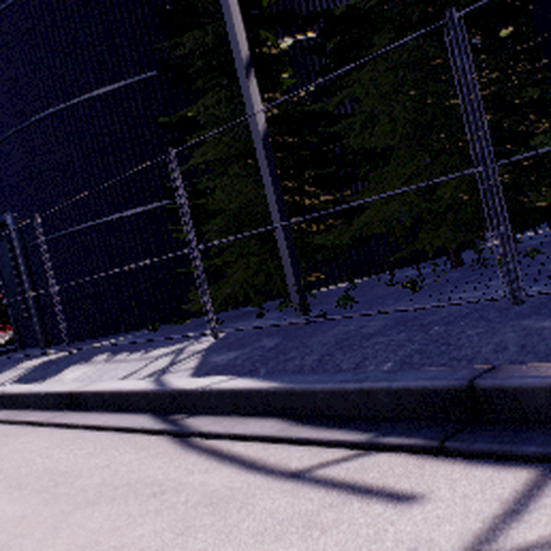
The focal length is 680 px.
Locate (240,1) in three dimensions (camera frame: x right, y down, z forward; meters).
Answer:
(-0.71, -5.40, 13.49)

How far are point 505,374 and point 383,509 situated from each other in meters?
1.19

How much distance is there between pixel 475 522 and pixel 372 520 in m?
0.46

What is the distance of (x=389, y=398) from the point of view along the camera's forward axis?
432cm

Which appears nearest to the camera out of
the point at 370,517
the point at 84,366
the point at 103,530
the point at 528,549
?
the point at 528,549

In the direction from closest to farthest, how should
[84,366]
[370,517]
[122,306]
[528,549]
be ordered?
[528,549] → [370,517] → [84,366] → [122,306]

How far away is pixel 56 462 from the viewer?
5.52 meters

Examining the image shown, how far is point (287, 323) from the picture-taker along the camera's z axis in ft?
32.2

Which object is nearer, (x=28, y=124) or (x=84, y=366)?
(x=84, y=366)

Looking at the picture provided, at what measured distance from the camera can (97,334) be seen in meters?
18.1

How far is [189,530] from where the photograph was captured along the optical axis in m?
3.40

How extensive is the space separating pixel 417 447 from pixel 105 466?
245cm

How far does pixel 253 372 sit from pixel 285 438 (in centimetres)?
343

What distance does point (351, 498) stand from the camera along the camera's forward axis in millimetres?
3332

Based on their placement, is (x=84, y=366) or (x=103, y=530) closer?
(x=103, y=530)

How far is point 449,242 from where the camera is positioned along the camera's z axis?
12.9m

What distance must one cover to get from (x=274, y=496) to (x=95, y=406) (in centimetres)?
410

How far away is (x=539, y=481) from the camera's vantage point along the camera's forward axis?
120 inches

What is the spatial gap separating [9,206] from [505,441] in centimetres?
1866

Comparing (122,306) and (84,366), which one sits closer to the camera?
(84,366)

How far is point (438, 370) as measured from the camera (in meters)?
4.32

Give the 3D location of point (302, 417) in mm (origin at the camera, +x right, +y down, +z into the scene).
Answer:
(183, 1008, 4840)

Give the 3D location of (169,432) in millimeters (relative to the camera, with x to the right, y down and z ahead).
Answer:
(-861, 1271, 5494)
